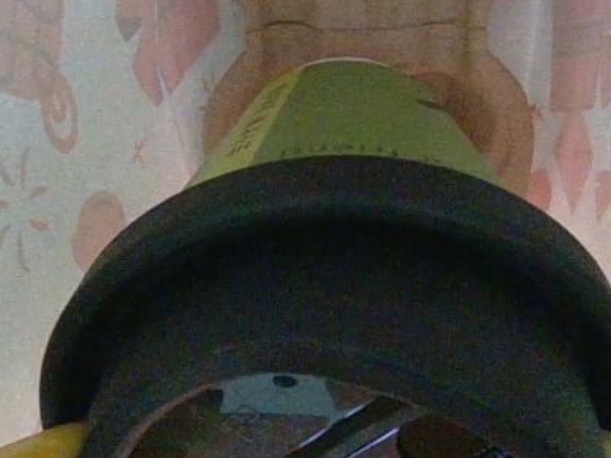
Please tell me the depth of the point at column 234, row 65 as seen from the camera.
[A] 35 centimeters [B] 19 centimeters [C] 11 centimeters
[B] 19 centimeters
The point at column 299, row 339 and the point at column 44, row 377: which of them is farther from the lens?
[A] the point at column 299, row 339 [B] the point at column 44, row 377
[B] the point at column 44, row 377
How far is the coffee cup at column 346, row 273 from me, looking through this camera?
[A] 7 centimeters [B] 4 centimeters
[A] 7 centimeters
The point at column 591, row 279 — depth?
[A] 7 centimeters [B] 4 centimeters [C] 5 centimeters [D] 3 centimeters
[A] 7 centimeters
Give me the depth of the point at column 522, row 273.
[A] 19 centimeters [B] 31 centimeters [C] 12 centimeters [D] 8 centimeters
[D] 8 centimeters
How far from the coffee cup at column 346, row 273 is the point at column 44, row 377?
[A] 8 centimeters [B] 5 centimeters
[B] 5 centimeters
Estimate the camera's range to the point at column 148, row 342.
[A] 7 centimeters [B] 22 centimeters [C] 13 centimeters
[A] 7 centimeters
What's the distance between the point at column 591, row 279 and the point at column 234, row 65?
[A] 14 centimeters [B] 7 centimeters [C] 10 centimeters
[A] 14 centimeters
